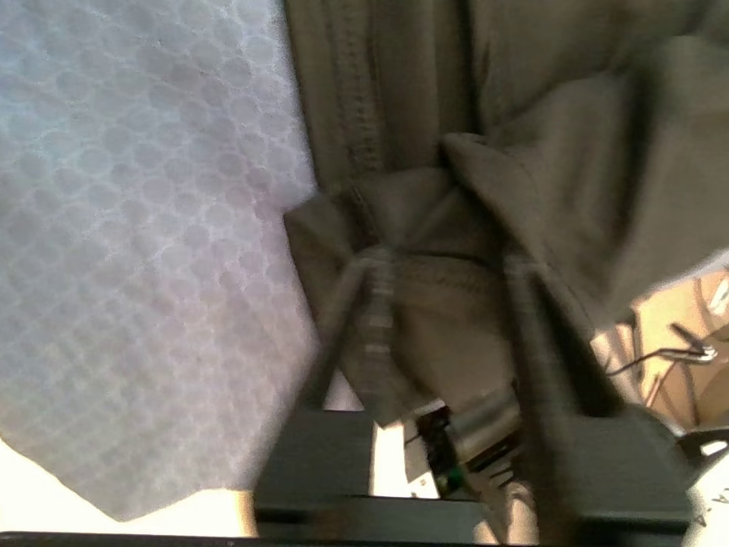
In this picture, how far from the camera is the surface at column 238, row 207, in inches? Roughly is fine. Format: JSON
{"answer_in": 5}
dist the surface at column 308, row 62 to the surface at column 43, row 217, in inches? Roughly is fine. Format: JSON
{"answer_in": 3}
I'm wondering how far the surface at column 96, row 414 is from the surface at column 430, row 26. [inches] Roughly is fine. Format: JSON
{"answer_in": 6}
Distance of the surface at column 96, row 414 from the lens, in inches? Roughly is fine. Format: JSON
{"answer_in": 6}
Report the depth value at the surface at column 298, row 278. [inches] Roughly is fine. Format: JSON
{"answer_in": 6}
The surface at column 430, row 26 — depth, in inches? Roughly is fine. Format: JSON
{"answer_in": 5}
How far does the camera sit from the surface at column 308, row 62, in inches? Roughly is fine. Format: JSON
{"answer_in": 5}
